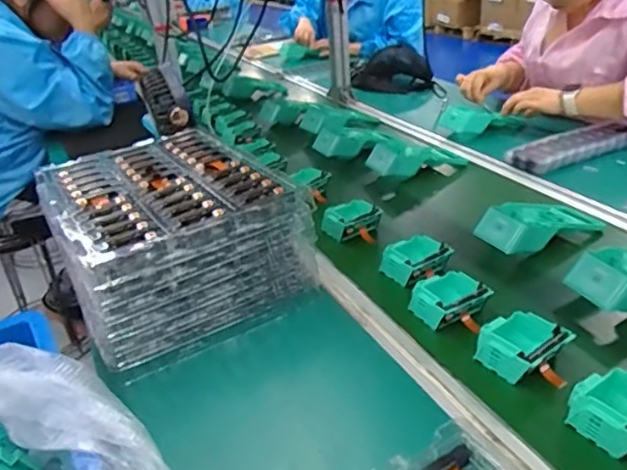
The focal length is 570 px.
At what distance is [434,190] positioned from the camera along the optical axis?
107.4 centimetres

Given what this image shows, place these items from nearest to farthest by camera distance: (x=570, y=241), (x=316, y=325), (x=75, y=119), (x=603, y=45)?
(x=316, y=325) < (x=570, y=241) < (x=603, y=45) < (x=75, y=119)

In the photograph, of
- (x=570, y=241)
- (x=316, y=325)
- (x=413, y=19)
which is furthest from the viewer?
(x=413, y=19)

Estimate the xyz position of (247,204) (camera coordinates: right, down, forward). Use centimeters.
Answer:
(-8.0, -3.7, 69.0)

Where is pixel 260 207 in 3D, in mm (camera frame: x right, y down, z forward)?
(-63, -33, 683)

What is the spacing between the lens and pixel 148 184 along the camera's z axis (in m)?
0.794

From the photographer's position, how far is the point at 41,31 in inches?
62.63

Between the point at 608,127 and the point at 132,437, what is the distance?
1091 millimetres

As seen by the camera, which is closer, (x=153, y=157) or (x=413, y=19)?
(x=153, y=157)

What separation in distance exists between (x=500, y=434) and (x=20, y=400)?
0.453 m

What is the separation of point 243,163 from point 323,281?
20.6cm

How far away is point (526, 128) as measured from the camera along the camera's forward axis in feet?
4.183

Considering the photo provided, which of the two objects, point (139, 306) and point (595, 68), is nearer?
point (139, 306)

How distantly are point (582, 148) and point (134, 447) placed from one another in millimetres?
957

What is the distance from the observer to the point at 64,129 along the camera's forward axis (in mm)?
1490

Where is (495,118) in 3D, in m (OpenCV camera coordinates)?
(0.405, -0.259, 1.273)

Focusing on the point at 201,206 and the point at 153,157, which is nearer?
the point at 201,206

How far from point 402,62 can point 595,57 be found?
1.921ft

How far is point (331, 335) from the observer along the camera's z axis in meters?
0.691

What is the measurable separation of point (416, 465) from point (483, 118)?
951mm

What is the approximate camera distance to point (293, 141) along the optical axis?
4.644ft

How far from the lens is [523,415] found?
1.850 feet

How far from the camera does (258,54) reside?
2.212m
